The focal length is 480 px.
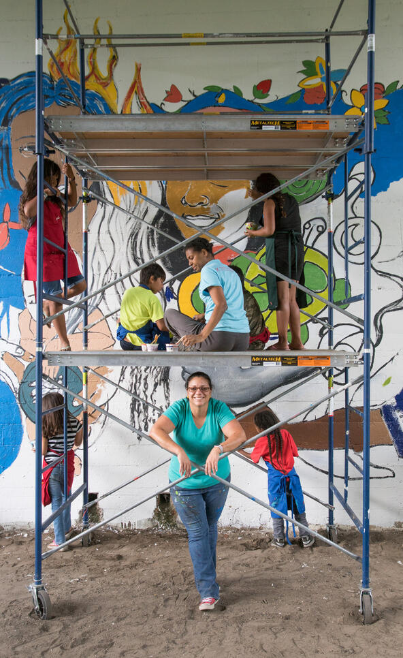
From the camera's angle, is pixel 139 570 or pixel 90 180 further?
pixel 90 180

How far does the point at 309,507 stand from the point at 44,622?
101 inches

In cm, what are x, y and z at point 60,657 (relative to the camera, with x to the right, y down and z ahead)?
(-83, 194, 281)

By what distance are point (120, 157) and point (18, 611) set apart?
351cm

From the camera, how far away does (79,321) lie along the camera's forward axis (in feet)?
16.0

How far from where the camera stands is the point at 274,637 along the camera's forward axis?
2.98 m

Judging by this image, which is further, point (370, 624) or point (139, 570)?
point (139, 570)

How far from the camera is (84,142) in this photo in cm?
368

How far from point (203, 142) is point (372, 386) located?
285cm

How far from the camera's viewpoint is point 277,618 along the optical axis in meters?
3.18

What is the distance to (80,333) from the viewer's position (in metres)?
4.84

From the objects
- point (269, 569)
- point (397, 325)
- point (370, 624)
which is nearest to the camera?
point (370, 624)

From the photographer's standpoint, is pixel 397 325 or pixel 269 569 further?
pixel 397 325

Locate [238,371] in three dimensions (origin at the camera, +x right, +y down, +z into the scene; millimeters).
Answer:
(374, 428, 4797)

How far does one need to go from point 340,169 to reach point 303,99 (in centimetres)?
81

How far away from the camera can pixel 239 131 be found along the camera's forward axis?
3369mm

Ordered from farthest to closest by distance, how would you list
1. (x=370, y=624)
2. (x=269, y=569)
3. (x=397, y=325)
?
1. (x=397, y=325)
2. (x=269, y=569)
3. (x=370, y=624)

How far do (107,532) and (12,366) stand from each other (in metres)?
1.91

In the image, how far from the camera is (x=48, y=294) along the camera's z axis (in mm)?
3498

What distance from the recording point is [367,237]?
3234mm

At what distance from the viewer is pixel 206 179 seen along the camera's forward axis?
14.0ft

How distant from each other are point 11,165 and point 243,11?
2825 mm

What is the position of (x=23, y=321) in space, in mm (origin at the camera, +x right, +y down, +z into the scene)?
(-1816, -80, 4859)
